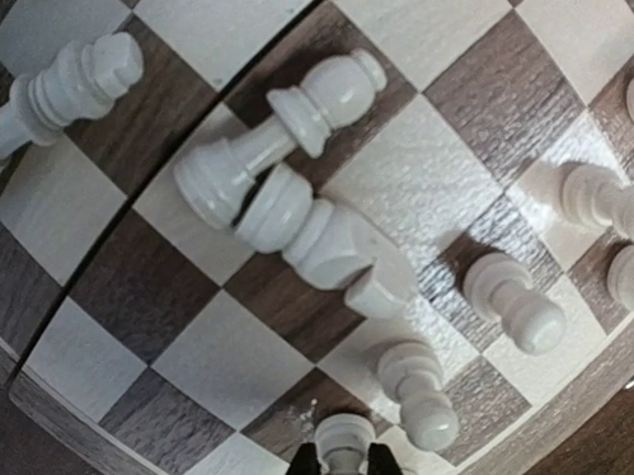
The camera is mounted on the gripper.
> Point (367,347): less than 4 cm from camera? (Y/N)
N.
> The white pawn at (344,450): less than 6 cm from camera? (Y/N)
N.
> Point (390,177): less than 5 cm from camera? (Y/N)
N.
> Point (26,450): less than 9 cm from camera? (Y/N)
N.
